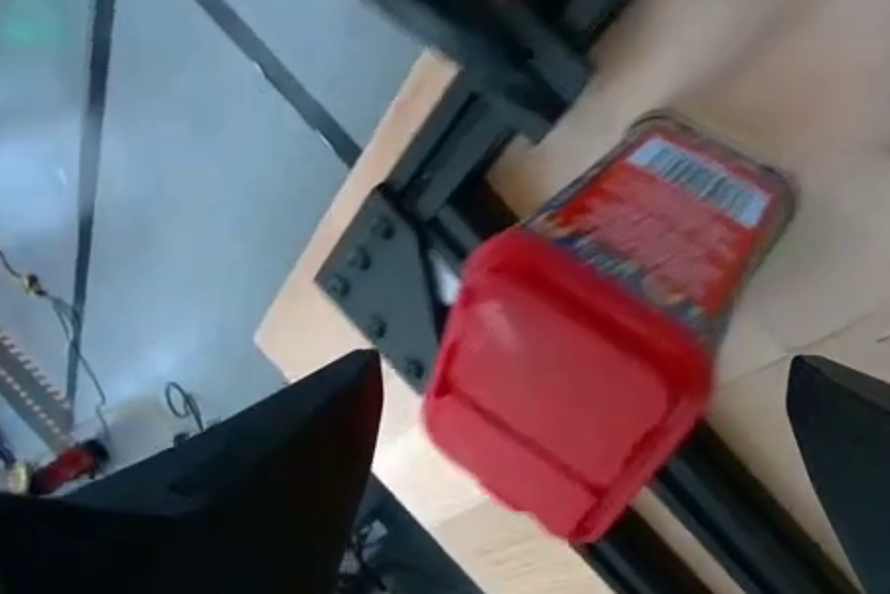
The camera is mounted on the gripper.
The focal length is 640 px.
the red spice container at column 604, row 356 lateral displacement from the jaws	Right 5 mm
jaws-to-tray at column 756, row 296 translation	Not in frame
